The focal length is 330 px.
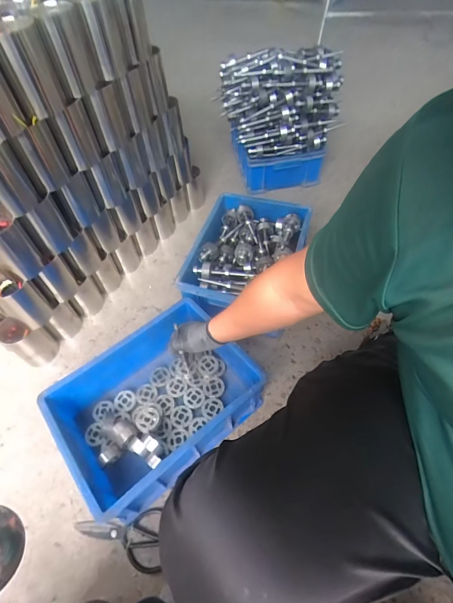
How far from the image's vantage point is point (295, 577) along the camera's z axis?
0.216 metres

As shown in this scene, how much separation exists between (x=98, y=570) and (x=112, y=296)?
2.188 feet

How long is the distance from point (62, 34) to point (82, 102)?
114 millimetres

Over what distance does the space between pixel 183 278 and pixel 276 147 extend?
594mm

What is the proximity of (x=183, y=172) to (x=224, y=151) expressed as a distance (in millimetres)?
407

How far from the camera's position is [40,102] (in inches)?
24.32

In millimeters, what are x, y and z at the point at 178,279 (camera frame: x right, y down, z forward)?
(-126, -59, 882)

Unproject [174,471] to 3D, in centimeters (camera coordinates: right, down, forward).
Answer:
(-11.1, 36.4, 71.2)

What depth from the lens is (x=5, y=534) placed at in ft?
0.389

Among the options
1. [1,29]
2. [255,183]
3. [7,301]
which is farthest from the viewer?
[255,183]

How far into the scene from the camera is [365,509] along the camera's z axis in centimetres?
25.8

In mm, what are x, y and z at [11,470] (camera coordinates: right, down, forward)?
(-478, 377, 742)

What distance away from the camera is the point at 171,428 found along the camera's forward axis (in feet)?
2.513

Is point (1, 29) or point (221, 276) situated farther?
point (221, 276)

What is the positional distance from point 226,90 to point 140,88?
468 millimetres

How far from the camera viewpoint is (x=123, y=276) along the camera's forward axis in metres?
1.058

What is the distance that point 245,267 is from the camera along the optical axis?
37.22 inches

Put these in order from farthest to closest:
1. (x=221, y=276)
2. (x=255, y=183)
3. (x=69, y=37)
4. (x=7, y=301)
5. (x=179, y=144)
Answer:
(x=255, y=183) → (x=179, y=144) → (x=221, y=276) → (x=7, y=301) → (x=69, y=37)

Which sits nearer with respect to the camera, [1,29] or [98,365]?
[1,29]

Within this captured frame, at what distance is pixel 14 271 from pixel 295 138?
0.923 meters

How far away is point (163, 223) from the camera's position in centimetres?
112.1

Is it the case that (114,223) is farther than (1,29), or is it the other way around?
(114,223)

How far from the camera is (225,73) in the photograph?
1150 mm
